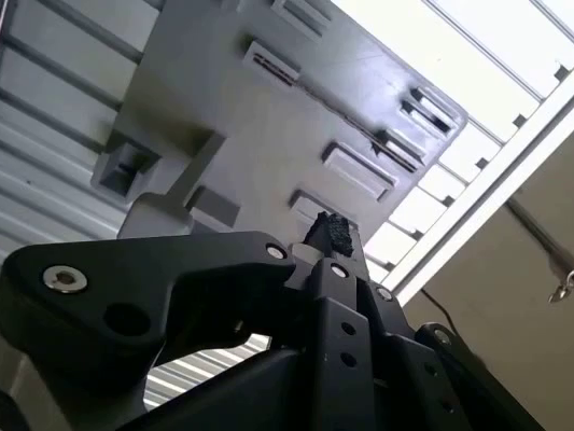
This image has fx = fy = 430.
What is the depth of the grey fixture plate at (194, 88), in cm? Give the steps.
Real size: about 21.8 cm
Edge pixels: (145, 52), (419, 178)
Size in pixels = sqrt((419 - 145)^2 + (178 - 52)^2) = 302 px
Distance from the camera = focal length * real size / size in pixels = 430 * 21.8 / 302 = 31.0 cm
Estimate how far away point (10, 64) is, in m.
0.30
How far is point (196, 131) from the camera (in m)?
0.32
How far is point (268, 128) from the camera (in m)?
0.32
